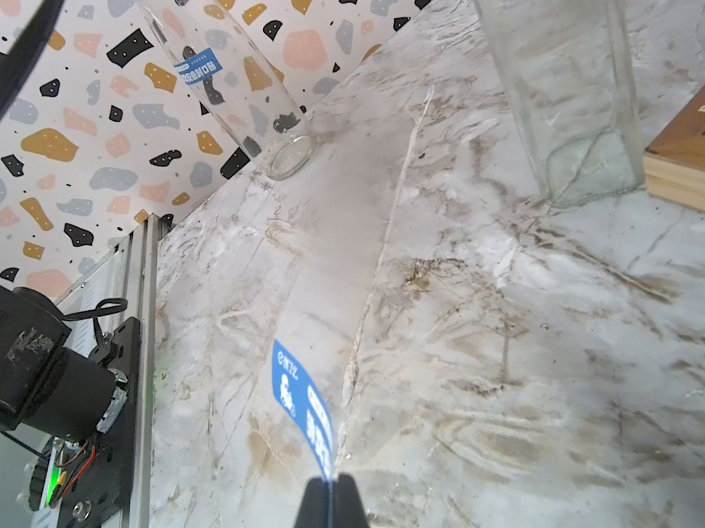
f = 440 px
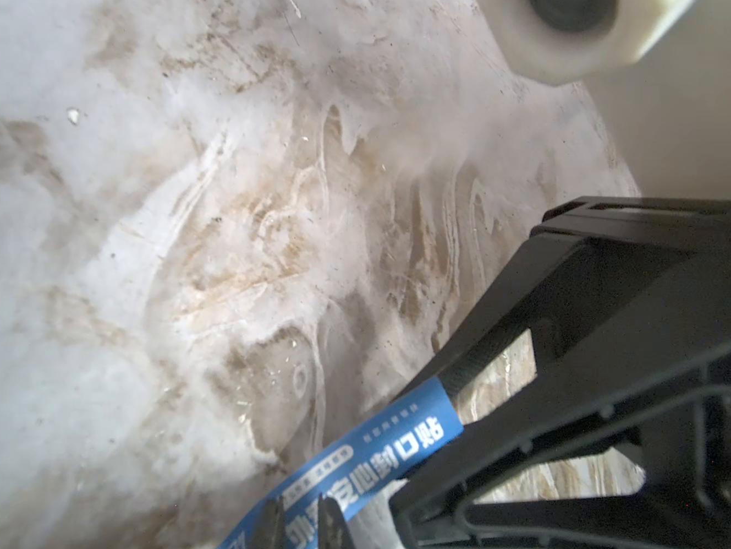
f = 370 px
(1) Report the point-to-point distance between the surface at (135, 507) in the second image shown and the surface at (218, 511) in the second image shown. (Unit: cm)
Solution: My estimate is 1.9 cm.
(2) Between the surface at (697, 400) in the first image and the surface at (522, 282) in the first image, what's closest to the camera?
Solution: It looks like the surface at (697, 400) in the first image is nearer.
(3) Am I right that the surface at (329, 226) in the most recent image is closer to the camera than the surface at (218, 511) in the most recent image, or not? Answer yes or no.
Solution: no
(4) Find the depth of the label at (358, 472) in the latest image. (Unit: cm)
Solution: It's about 9.2 cm away.
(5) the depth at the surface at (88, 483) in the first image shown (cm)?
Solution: It's 34.6 cm away.
